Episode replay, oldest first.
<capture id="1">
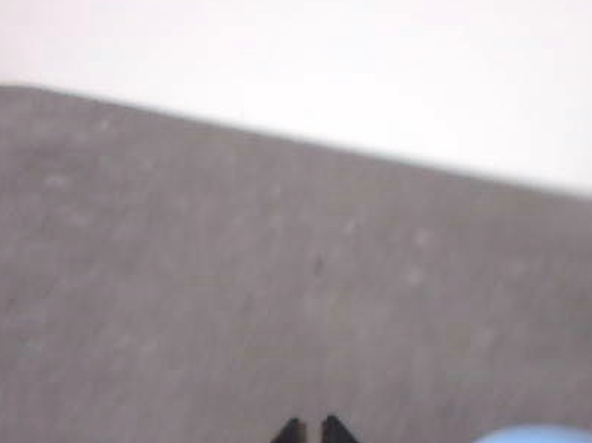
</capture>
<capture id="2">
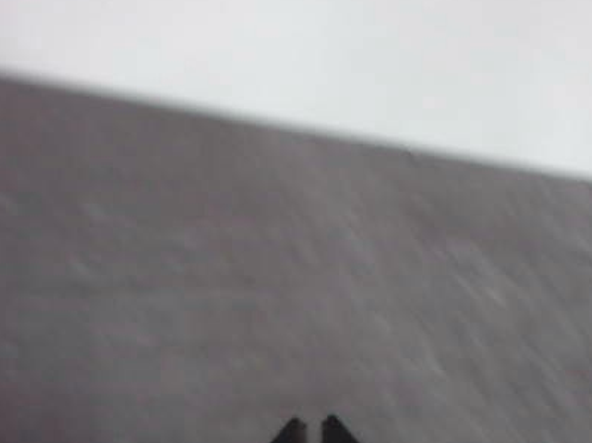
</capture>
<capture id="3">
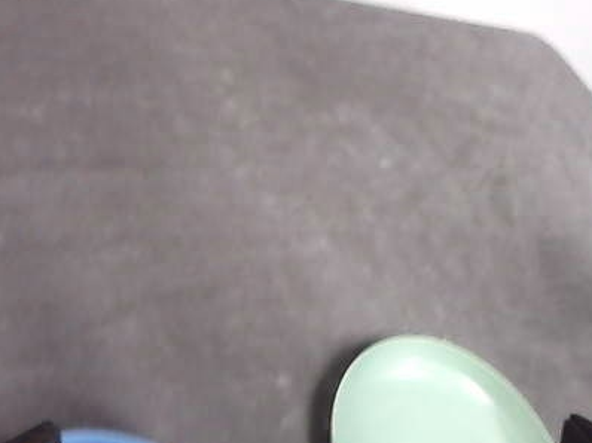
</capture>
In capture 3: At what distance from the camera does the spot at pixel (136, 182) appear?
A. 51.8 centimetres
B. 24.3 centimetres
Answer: A.
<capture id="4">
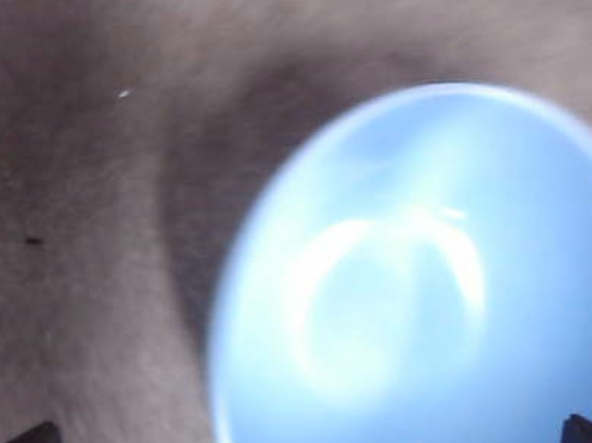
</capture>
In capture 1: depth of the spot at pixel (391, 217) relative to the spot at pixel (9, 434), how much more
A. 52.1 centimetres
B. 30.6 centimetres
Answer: B.
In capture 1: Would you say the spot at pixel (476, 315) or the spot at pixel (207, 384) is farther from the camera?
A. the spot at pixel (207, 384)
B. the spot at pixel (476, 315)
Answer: B.
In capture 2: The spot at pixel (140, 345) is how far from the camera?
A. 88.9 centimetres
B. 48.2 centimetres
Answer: B.
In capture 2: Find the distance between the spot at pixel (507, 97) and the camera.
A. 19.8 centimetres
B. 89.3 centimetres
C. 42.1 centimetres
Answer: B.
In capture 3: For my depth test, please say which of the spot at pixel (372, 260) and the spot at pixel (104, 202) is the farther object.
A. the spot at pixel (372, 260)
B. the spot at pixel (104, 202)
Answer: A.
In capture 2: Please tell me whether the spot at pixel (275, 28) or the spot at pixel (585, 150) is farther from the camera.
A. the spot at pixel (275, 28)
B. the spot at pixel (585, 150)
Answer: B.
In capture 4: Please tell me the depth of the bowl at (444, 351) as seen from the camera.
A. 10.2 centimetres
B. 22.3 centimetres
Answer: B.
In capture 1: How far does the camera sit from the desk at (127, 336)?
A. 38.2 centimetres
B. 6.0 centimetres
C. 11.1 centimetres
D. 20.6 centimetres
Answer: A.
